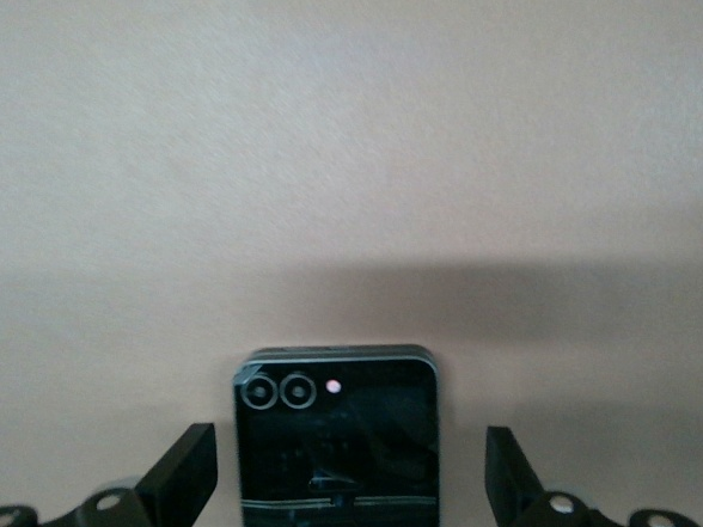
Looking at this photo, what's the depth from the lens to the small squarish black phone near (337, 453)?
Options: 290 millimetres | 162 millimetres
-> 162 millimetres
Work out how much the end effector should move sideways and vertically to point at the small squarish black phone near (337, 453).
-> left 6 millimetres / down 5 millimetres
